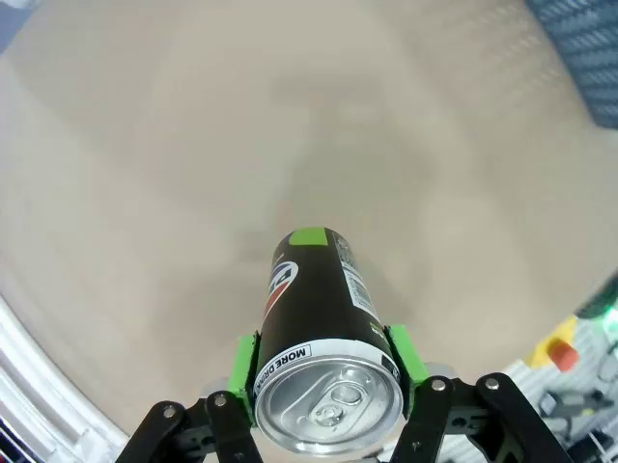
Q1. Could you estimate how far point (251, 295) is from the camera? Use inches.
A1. 11.4 in

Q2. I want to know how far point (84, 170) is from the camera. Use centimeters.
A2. 25.3 cm

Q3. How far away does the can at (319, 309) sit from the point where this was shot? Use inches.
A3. 5.0 in

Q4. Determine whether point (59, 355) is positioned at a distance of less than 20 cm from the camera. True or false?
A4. false

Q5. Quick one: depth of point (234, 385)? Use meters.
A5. 0.112 m

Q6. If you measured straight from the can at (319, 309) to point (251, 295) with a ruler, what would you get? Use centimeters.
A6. 17.4 cm

